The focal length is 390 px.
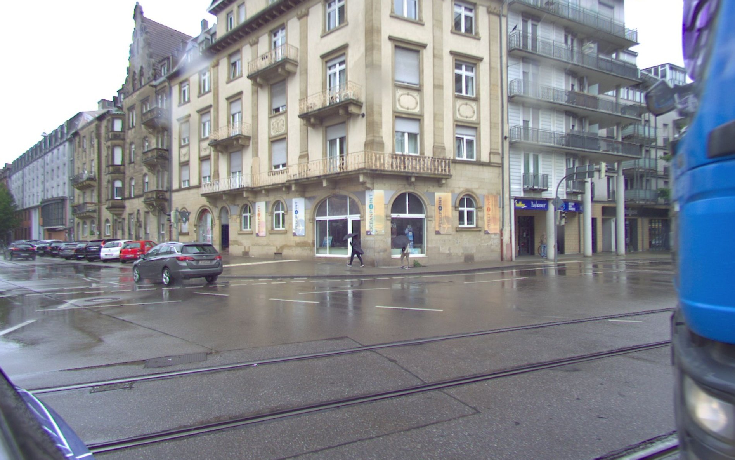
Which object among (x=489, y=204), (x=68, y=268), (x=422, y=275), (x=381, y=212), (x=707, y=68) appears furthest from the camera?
(x=68, y=268)

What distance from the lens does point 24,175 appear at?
250ft

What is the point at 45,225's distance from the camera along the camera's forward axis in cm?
6110

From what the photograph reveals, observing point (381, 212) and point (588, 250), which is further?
point (588, 250)

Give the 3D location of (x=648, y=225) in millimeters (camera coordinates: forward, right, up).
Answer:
(36662, 26250, 374)

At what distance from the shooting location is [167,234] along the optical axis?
34528mm

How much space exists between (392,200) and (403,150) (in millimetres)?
2970

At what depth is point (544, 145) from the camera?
24.3 m

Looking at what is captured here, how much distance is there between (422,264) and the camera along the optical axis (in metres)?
20.5

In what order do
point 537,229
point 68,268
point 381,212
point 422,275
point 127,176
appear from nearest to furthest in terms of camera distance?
point 422,275, point 381,212, point 537,229, point 68,268, point 127,176

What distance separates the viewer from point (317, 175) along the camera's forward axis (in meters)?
20.8

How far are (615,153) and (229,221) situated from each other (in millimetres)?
27641

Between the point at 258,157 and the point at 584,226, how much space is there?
906 inches

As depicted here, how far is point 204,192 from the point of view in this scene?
99.4 feet

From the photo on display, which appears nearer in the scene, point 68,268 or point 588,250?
point 588,250

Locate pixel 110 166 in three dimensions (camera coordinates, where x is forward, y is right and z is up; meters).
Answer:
(41.09, -27.66, 6.59)

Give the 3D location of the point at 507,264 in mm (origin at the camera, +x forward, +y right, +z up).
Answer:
(23045, 8258, -1992)

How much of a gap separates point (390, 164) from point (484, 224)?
22.5ft

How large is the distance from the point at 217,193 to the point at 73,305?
61.4 feet

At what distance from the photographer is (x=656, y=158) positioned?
37777mm

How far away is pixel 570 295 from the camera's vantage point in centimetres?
1022

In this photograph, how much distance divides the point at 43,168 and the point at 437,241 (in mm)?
76432

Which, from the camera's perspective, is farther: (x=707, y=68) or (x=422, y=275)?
(x=422, y=275)
